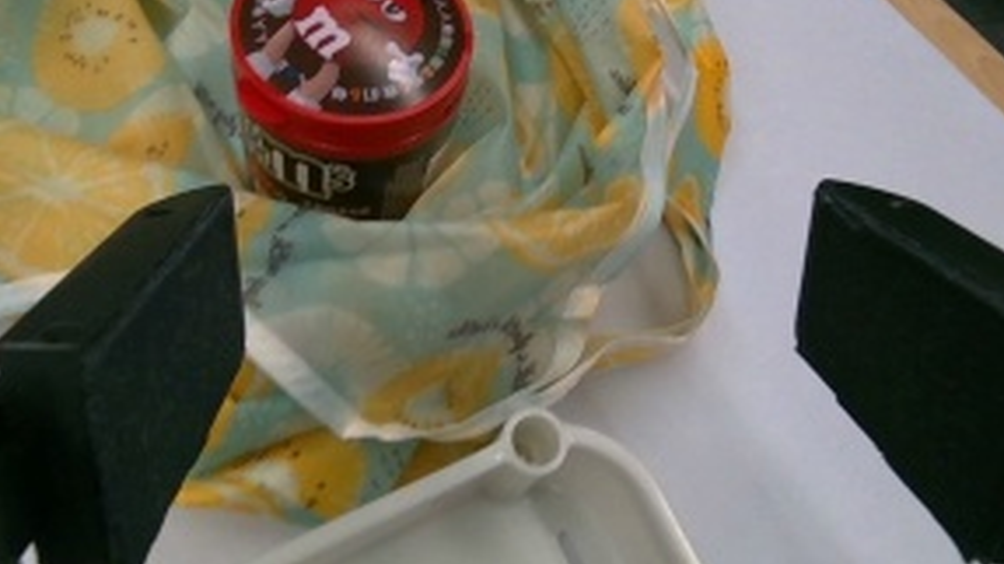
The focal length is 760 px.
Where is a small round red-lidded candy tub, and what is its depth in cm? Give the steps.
Pixel: (351, 36)
Opposite edges: (236, 80), (463, 80)
Span in pixels = 463 - 236 = 227 px
Actual span: about 5.7 cm
Distance from the camera = focal length * actual span / span in pixels = 760 * 5.7 / 227 = 19.1 cm
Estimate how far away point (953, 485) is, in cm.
7.2
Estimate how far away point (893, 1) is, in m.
0.38
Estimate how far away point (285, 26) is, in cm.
19.5
